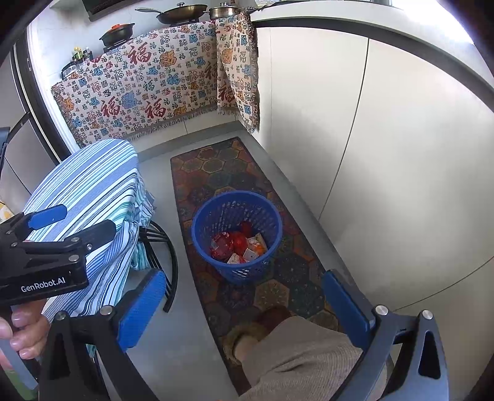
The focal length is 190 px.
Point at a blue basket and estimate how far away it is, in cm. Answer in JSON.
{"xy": [225, 210], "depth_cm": 63.3}
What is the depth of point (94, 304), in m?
0.25
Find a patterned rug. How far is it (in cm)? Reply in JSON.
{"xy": [203, 173], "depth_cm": 101.7}
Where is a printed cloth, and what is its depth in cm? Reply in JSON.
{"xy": [98, 184], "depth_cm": 35.6}
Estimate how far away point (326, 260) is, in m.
0.68
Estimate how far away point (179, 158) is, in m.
1.12
